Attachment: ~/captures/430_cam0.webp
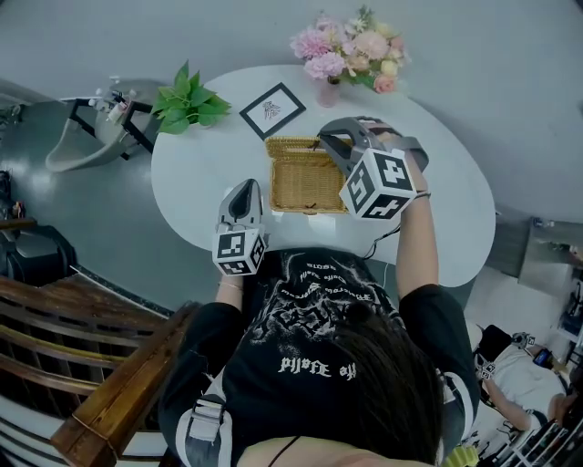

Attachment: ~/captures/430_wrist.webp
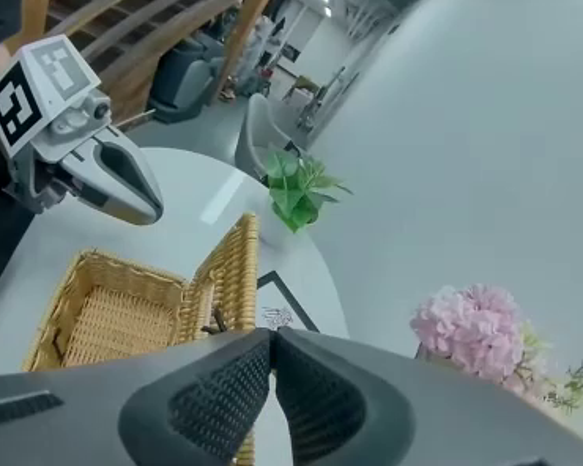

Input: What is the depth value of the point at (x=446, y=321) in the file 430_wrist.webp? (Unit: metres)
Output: 0.143 metres.
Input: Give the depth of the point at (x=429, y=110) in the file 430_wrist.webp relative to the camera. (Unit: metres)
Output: 0.698 metres.
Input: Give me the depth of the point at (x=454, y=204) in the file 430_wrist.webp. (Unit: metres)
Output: 0.444 metres.
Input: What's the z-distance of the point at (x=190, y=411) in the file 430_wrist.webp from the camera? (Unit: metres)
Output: 0.060 metres.
